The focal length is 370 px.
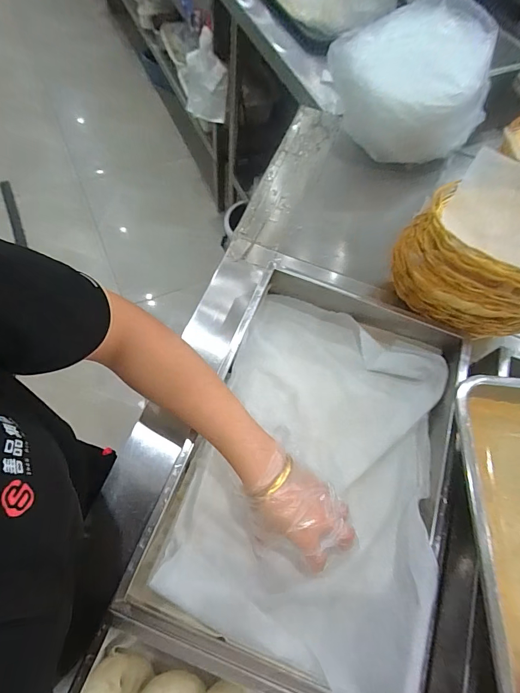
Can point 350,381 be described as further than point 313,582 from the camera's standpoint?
Yes

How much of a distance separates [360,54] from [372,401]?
54.1 cm

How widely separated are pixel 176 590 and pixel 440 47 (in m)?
0.88

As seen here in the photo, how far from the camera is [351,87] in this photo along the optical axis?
63.8cm

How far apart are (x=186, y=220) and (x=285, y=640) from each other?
193.6 cm

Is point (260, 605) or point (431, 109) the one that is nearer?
point (260, 605)

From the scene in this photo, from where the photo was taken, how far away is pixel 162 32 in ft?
5.43

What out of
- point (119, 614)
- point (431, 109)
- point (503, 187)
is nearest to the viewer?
point (119, 614)

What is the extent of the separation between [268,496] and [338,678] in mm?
220

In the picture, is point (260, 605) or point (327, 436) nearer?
point (260, 605)

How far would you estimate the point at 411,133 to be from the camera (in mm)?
675

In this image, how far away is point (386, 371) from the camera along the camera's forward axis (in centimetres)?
54.4

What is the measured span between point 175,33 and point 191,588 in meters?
2.08

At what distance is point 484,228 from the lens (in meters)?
0.49

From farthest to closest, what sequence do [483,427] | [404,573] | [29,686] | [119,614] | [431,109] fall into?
[431,109]
[483,427]
[404,573]
[119,614]
[29,686]

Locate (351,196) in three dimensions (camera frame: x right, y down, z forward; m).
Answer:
(0.172, -0.279, 0.714)

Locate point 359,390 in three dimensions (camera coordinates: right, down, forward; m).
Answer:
(0.144, 0.066, 0.534)

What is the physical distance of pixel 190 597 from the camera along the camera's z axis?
15.53 inches

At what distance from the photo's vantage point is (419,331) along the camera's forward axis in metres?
0.56

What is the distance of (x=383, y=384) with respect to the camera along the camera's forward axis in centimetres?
53.8

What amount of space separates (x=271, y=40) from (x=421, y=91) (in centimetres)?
51.4

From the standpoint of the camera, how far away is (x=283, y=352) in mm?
545

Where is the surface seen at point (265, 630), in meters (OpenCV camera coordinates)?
(0.006, 0.317, 0.390)
